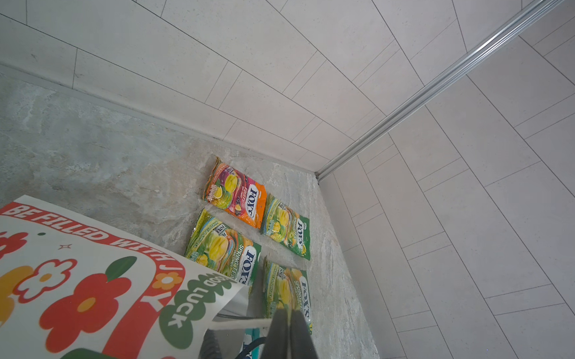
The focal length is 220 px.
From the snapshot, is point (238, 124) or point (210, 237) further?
point (238, 124)

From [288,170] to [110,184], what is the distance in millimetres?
526

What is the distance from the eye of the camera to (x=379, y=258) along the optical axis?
0.755m

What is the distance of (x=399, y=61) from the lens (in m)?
0.627

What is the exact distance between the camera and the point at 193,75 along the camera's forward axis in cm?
50.3

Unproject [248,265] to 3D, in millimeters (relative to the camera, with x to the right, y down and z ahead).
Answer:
(-86, 180, 486)

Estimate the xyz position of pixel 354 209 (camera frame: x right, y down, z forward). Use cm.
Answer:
(25.6, 11.0, 85.0)

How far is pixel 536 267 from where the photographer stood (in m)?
0.515

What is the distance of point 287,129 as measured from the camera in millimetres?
718

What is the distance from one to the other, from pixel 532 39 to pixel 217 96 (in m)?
0.813

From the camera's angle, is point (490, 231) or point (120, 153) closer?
point (120, 153)

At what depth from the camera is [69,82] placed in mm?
443

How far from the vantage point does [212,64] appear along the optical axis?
496 mm

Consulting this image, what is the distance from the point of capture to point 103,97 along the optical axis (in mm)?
478

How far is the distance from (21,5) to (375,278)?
0.991 meters

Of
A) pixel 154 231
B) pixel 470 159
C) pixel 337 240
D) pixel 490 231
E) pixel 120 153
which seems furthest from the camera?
pixel 337 240

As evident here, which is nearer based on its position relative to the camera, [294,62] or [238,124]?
[294,62]

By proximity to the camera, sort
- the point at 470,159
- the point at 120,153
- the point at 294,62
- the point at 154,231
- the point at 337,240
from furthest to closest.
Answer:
1. the point at 337,240
2. the point at 470,159
3. the point at 294,62
4. the point at 120,153
5. the point at 154,231

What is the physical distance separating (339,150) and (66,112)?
776 millimetres

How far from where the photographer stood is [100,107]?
1.481 feet

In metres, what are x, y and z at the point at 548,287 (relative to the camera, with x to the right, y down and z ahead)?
(0.591, 0.227, 0.498)

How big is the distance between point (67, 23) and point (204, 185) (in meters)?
0.340

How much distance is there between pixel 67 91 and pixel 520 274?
1.049 metres
